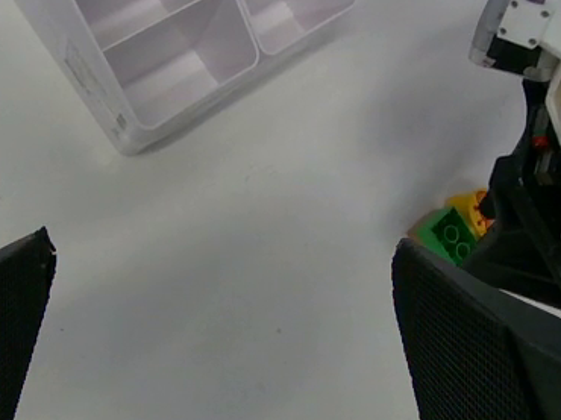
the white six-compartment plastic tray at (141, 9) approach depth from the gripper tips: 29 cm
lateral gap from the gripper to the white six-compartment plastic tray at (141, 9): 7 cm left
